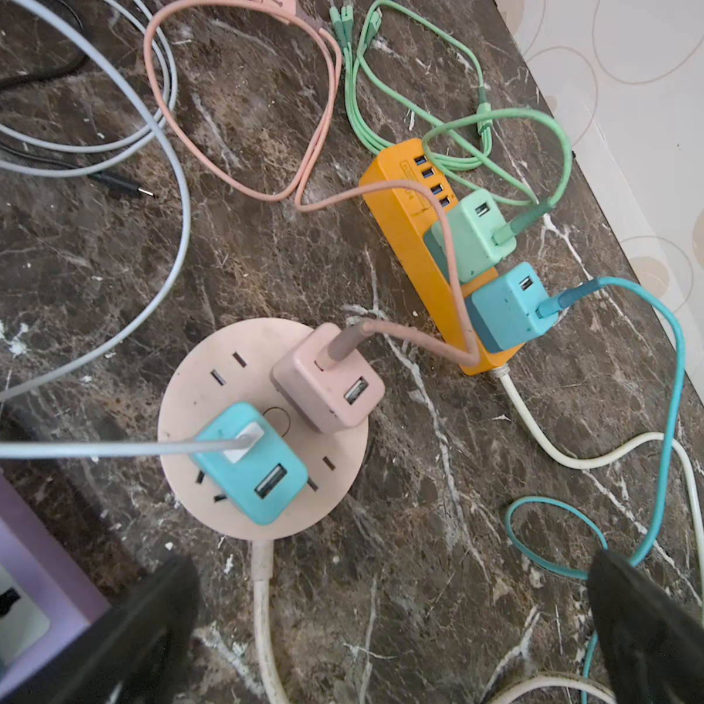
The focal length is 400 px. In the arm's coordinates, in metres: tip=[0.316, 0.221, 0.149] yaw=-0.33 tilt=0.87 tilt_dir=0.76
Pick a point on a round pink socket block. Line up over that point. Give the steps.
Round pink socket block: at (219, 377)
Where the gripper would land: (278, 520)
Error right in the picture: about -0.032 m
Error up in the picture: about 0.061 m
Picture right, in the arm's axes = (cos(yaw), sin(yaw)) = (cos(-0.33), sin(-0.33)) = (0.946, -0.324)
Picture up, in the arm's axes = (-sin(yaw), cos(yaw)) = (0.324, 0.946)
Move = error right * picture right + error up * picture up = -0.032 * (0.946, -0.324) + 0.061 * (0.324, 0.946) = (-0.011, 0.068) m
Target = tip + move = (0.316, 0.221) + (-0.011, 0.068) = (0.305, 0.289) m
Length of the move = sqrt((-0.011)^2 + 0.068^2) = 0.069 m
Lined up before moving (within 0.02 m)? 0.069 >= 0.02, so no
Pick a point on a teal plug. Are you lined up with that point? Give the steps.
Teal plug: at (481, 230)
Where the gripper would land: (278, 520)
Error right in the picture: about 0.092 m
Error up in the picture: about 0.144 m
Picture right, in the arm's axes = (cos(yaw), sin(yaw)) = (cos(-0.33), sin(-0.33)) = (0.946, -0.324)
Picture up, in the arm's axes = (-sin(yaw), cos(yaw)) = (0.324, 0.946)
Move = error right * picture right + error up * picture up = 0.092 * (0.946, -0.324) + 0.144 * (0.324, 0.946) = (0.134, 0.106) m
Target = tip + move = (0.316, 0.221) + (0.134, 0.106) = (0.450, 0.327) m
Length of the move = sqrt(0.134^2 + 0.106^2) = 0.171 m
Lined up (within 0.02 m)? 0.171 >= 0.02, so no
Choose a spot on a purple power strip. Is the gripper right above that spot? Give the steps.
Purple power strip: at (4, 538)
Where the gripper would land: (278, 520)
Error right in the picture: about -0.096 m
Error up in the picture: about 0.000 m
Picture right, in the arm's axes = (cos(yaw), sin(yaw)) = (cos(-0.33), sin(-0.33)) = (0.946, -0.324)
Picture up, in the arm's axes = (-sin(yaw), cos(yaw)) = (0.324, 0.946)
Move = error right * picture right + error up * picture up = -0.096 * (0.946, -0.324) + 0.000 * (0.324, 0.946) = (-0.091, 0.031) m
Target = tip + move = (0.316, 0.221) + (-0.091, 0.031) = (0.225, 0.252) m
Length of the move = sqrt((-0.091)^2 + 0.031^2) = 0.096 m
Lined up (within 0.02 m)? 0.096 >= 0.02, so no
